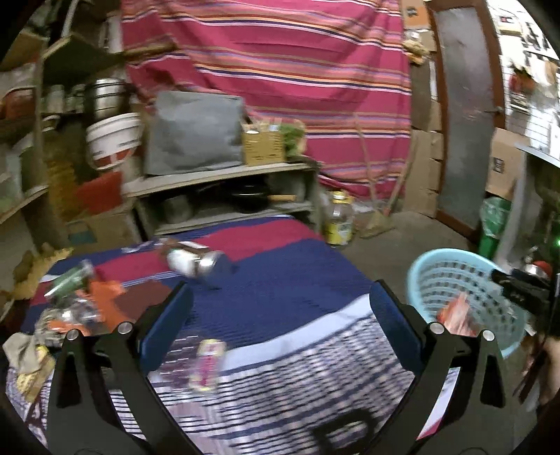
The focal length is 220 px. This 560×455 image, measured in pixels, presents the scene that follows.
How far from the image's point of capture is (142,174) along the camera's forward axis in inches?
35.19

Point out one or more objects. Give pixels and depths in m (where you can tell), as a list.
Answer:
- silver can (196, 263): 0.303 m
- basket (467, 288)
- small pink wrapper (208, 361): 0.196 m

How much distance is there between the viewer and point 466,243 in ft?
3.692

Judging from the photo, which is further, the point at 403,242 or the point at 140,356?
the point at 403,242

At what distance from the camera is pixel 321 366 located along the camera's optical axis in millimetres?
190

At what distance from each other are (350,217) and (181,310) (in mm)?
1216

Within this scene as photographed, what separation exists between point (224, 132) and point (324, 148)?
2.328ft

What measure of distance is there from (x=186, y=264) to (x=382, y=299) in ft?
0.969

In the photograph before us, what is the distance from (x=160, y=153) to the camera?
840 millimetres

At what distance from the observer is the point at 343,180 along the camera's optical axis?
4.506 feet

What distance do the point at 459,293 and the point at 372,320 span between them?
0.934 ft

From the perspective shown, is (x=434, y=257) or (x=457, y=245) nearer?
(x=434, y=257)

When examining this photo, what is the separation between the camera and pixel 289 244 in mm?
401

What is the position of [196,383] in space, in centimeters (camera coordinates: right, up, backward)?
(-8.8, -16.9, -16.9)

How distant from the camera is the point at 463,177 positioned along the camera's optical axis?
44.31 inches

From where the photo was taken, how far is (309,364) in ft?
0.643

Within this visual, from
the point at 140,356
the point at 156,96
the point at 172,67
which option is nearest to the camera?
the point at 140,356

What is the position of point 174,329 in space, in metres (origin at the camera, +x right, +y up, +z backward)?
(-0.048, -0.049, -0.082)
